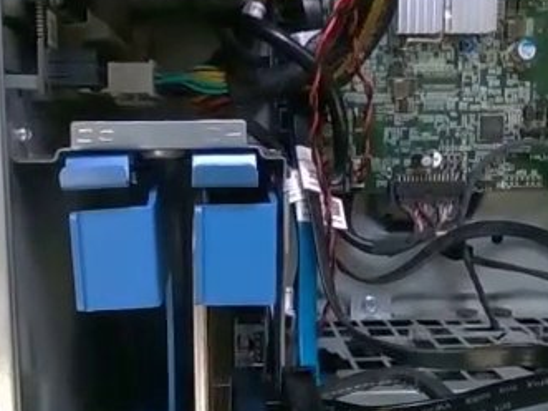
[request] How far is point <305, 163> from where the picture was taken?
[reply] 9.9 inches
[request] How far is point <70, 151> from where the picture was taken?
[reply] 6.4 inches
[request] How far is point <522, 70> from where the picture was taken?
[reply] 12.1 inches
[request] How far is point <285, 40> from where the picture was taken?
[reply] 9.2 inches
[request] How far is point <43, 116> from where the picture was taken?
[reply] 6.6 inches
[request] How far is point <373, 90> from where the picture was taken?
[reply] 11.9 inches
